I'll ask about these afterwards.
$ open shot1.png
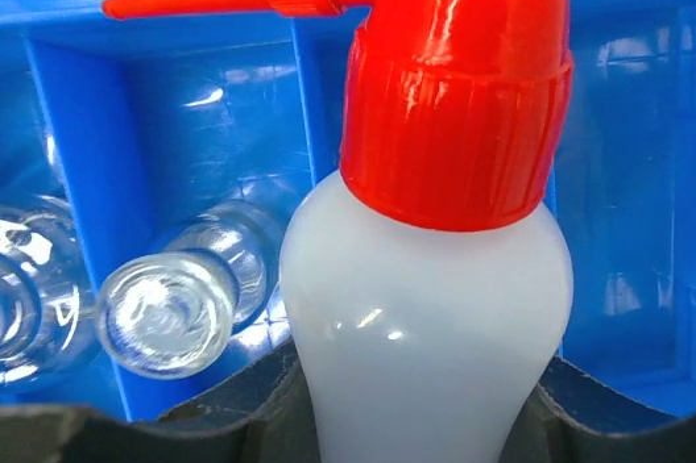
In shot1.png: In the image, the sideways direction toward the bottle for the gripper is left.
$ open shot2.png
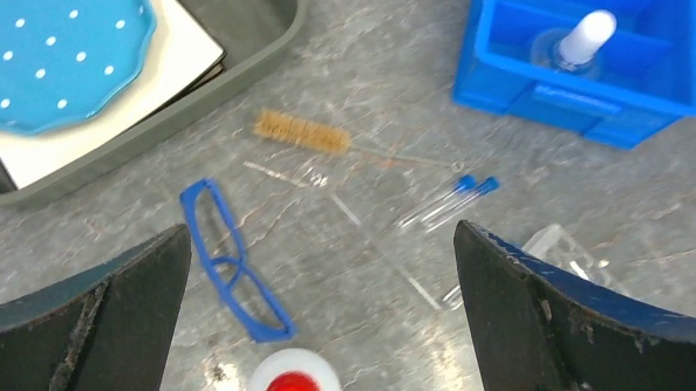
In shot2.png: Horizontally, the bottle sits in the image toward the right.
